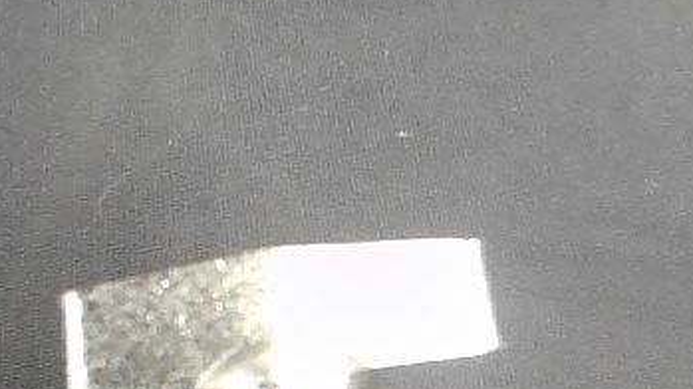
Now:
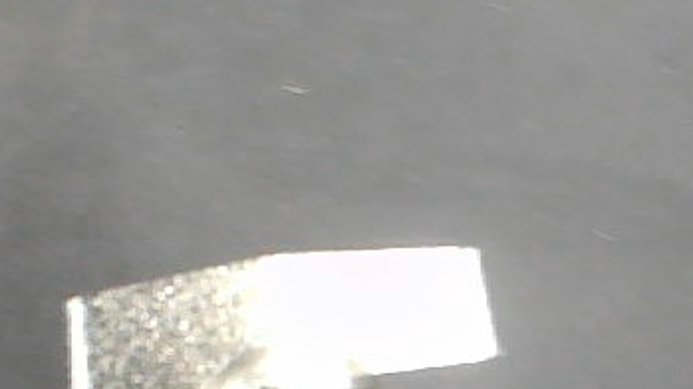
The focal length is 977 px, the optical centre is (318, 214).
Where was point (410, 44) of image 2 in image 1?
[521, 90]
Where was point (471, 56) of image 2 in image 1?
[586, 106]
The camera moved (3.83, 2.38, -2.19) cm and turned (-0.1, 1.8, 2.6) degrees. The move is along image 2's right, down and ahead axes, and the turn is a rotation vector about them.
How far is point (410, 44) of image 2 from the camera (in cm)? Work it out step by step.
In image 1: (521, 90)
Lens distortion: small
Corrected for the turn = (521, 90) rotated by (0.1, -1.8, -2.6) degrees = (483, 81)
Shift in x = 483 - 410 = 73 px
Pixels from centre = 483 - 318 = 165 px
Depth = (focal length · move right - pixels from centre · move ahead) / shift = (977 · 3.83 - 165 · (-2.19)) / 73 = (3741.91 - (-361.35)) / 73 = 4103.26 / 73 = 56.2 cm
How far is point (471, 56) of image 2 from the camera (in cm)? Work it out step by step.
In image 1: (586, 106)
Lens distortion: small
Corrected for the turn = (586, 106) rotated by (0.1, -1.8, -2.6) degrees = (548, 94)
Shift in x = 548 - 471 = 77 px
Pixels from centre = 548 - 318 = 230 px
Depth = (focal length · move right - pixels from centre · move ahead) / shift = (977 · 3.83 - 230 · (-2.19)) / 77 = (3741.91 - (-503.7)) / 77 = 4245.61 / 77 = 55.1 cm
